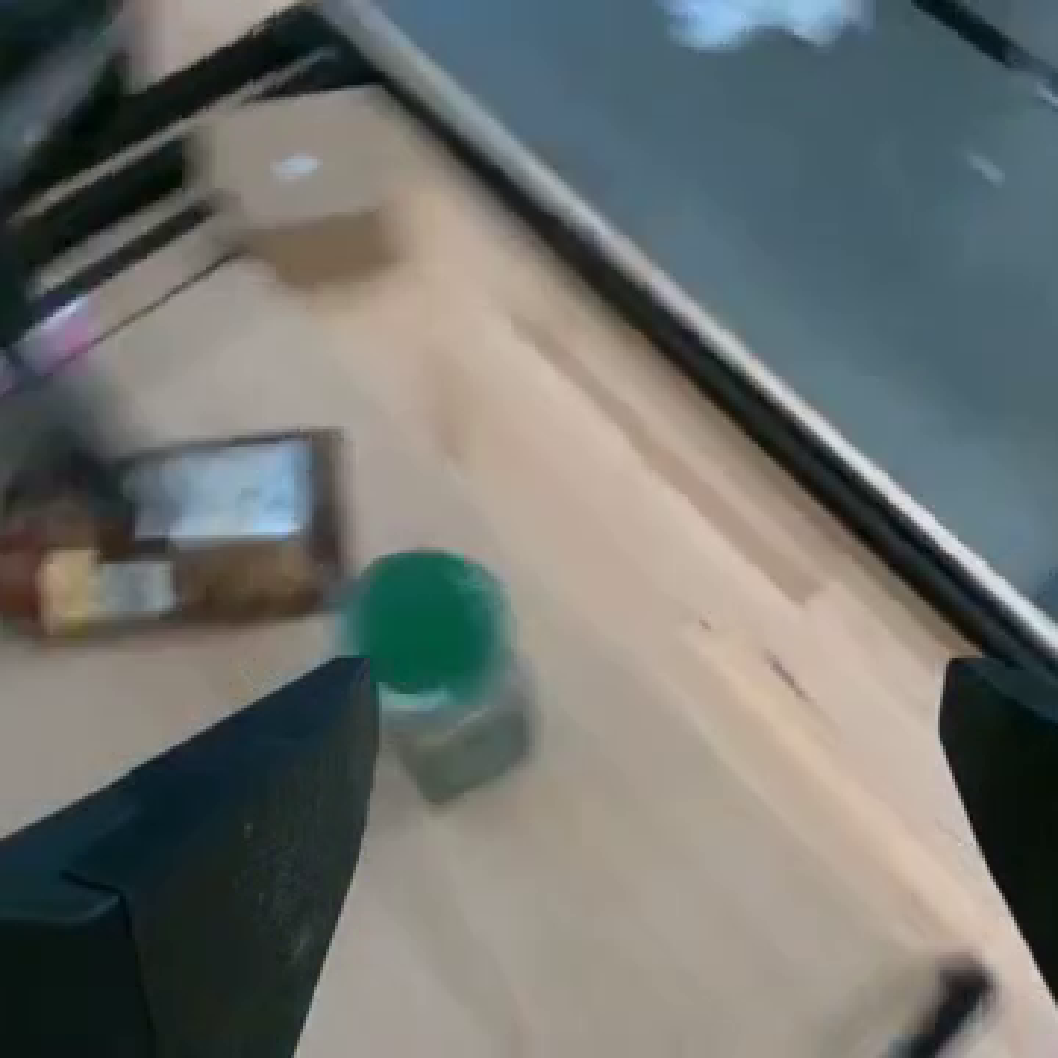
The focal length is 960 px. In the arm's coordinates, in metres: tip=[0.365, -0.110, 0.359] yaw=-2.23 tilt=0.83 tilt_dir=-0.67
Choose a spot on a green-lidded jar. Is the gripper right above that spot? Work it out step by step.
Green-lidded jar: pixel (424, 612)
Going straight down, the gripper lands at: (602, 905)
Offset right in the picture ≈ -0.048 m
Offset up in the picture ≈ 0.059 m
Picture right, in the arm's axes = (cos(yaw), sin(yaw)) = (cos(-2.23), sin(-2.23)) = (-0.612, -0.790)
Picture up, in the arm's axes = (-sin(yaw), cos(yaw)) = (0.790, -0.612)
Move = offset right * picture right + offset up * picture up = -0.048 * (-0.612, -0.790) + 0.059 * (0.790, -0.612) = (0.076, 0.002) m
Goal = tip + move = (0.365, -0.110) + (0.076, 0.002) = (0.441, -0.108) m
Distance to move = sqrt(0.076^2 + 0.002^2) = 0.076 m
Lined up (within 0.02 m)? 0.076 >= 0.02, so no
